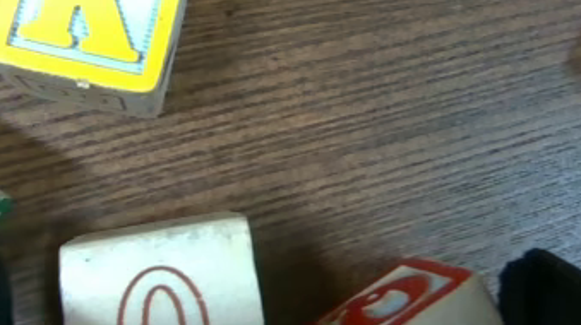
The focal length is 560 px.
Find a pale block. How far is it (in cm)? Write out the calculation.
Position in the image: (163, 313)
Edge pixels: (65, 320), (259, 299)
Span in pixels = sqrt((259 - 65)^2 + (320 - 299)^2) = 195 px
Real span: about 3.0 cm
Depth = focal length * real span / span in pixels = 560 * 3.0 / 195 = 8.6 cm
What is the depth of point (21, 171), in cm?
11.8
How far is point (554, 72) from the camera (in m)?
0.145
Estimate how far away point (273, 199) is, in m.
0.126
